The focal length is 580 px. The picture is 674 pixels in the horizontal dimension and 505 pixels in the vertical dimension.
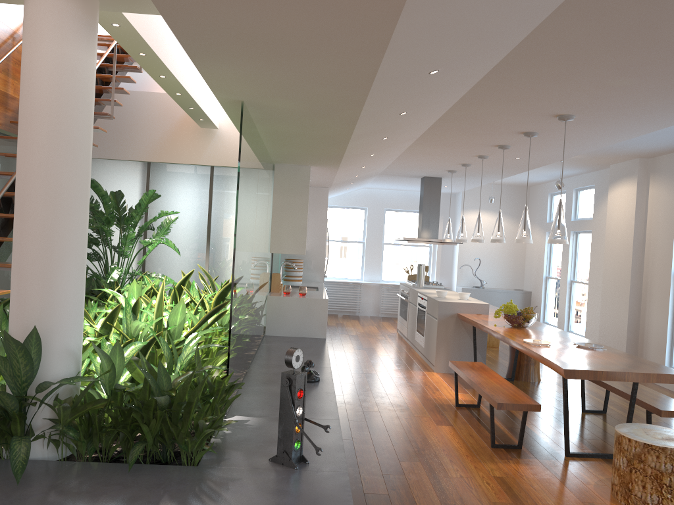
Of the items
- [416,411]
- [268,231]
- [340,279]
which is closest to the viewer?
[416,411]

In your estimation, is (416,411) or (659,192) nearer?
(416,411)

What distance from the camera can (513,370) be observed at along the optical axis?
6.54 m

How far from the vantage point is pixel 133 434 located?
274cm

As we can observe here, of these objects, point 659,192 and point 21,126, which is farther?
point 659,192

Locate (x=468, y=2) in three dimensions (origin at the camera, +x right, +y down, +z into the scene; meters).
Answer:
(0.48, -0.91, 2.12)

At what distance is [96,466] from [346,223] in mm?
9268

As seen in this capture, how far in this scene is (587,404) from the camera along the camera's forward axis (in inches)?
226

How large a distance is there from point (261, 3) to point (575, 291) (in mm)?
8363

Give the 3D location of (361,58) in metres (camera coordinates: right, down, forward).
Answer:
(0.11, -0.85, 2.57)

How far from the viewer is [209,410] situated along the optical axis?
314 centimetres

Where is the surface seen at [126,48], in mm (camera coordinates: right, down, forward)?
(-1459, -1413, 4050)

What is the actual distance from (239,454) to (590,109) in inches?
133

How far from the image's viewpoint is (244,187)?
379cm

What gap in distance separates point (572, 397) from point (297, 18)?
5.16m

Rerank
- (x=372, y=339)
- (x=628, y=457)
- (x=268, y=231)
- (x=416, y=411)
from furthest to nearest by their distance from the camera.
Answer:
(x=372, y=339)
(x=268, y=231)
(x=416, y=411)
(x=628, y=457)

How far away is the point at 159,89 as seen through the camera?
6.93 metres

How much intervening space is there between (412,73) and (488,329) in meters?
3.31

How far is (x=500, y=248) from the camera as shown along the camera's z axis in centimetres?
1116

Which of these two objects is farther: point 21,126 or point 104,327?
point 104,327

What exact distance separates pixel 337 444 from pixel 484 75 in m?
2.34

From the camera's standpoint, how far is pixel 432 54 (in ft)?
8.94

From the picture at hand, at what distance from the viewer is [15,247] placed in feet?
8.97
